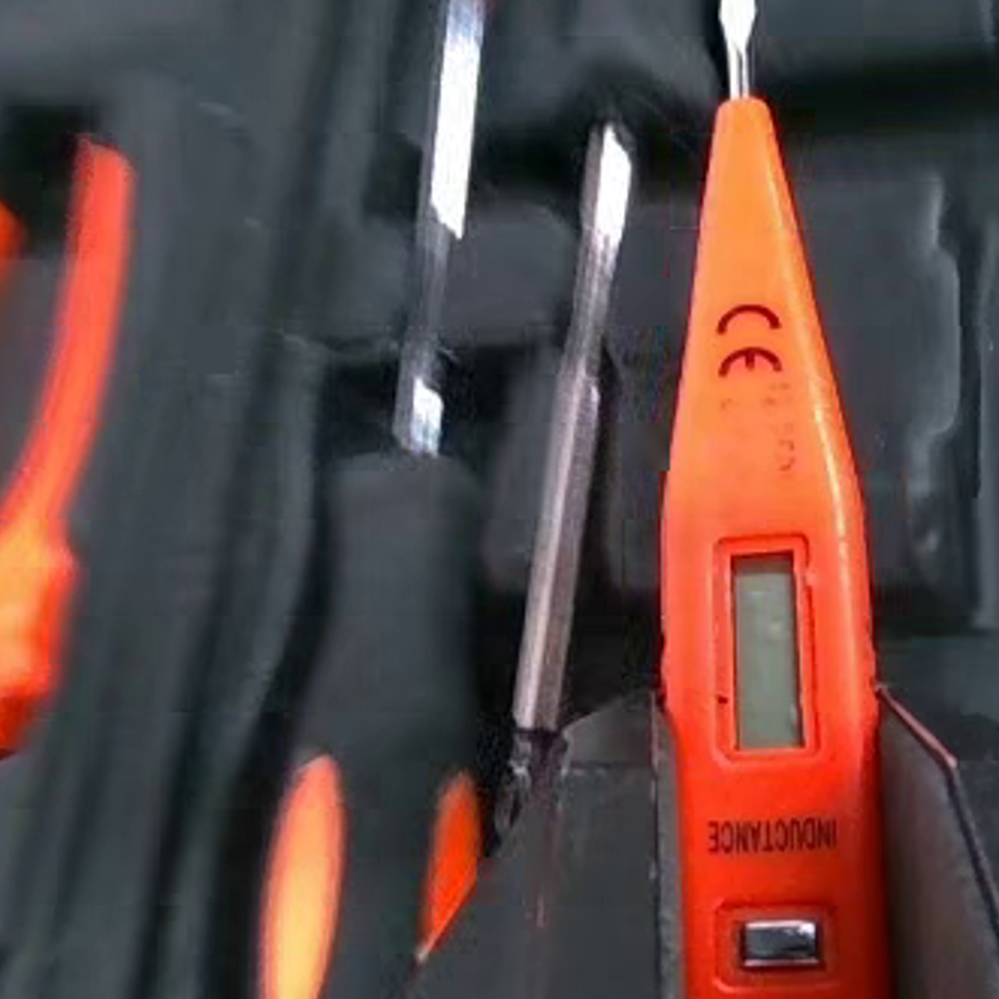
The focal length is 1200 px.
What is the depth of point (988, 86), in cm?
14.5
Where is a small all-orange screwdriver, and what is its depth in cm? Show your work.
Pixel: (768, 695)
Opposite edges: (665, 628), (870, 621)
Apparent size = sqrt((870 - 665)**2 + (628 - 621)**2) = 205 px
Physical size ~ 1.6 cm
Distance from the camera = focal length * physical size / apparent size = 1200 * 1.6 / 205 = 9.4 cm
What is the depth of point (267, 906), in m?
0.129
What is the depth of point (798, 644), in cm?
9.0
